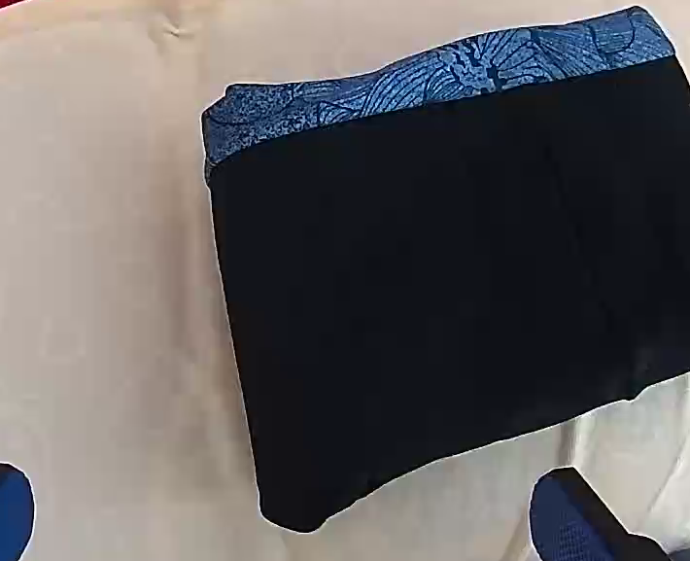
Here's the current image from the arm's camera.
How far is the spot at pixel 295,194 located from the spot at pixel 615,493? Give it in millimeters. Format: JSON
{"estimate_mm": 274}
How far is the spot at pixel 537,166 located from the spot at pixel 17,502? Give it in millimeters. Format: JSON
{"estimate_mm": 271}
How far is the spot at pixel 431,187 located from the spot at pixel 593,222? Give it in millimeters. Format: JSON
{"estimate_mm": 86}
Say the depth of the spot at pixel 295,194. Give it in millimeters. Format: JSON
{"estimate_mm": 285}
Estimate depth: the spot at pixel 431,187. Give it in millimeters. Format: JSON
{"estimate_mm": 287}
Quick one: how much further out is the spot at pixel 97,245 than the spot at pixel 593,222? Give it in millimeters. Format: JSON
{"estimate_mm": 73}
